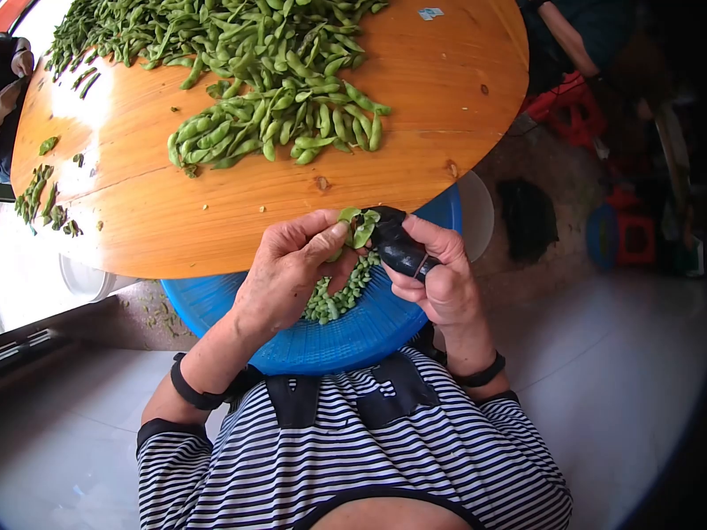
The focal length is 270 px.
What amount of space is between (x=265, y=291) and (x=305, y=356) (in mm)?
184

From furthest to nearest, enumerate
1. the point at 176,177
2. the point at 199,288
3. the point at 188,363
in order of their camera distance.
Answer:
1. the point at 199,288
2. the point at 176,177
3. the point at 188,363

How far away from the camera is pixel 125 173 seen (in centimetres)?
24.1

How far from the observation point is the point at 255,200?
0.884ft

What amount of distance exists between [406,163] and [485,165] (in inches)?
41.31

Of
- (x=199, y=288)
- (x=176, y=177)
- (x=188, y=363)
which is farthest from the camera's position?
(x=199, y=288)

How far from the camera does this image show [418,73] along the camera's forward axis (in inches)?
10.95

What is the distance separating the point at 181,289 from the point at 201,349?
0.141 m

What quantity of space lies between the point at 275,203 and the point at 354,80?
17.7 centimetres

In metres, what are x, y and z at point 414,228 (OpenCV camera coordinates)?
(0.053, -0.031, 0.230)

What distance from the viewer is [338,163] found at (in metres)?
0.279

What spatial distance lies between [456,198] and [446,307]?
174 millimetres

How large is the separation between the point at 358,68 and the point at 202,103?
7.72 inches

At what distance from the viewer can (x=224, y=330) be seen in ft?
0.683

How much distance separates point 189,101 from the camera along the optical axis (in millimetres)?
241

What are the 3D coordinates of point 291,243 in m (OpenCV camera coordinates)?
(-0.051, -0.018, 0.218)

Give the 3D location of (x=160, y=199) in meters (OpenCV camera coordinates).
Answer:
(-0.222, -0.076, 0.251)

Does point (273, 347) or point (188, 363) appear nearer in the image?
point (188, 363)

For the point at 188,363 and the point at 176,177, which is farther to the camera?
the point at 176,177

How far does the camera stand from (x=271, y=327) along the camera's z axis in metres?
0.216

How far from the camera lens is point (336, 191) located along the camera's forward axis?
0.283 meters

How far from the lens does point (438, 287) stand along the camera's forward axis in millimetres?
216
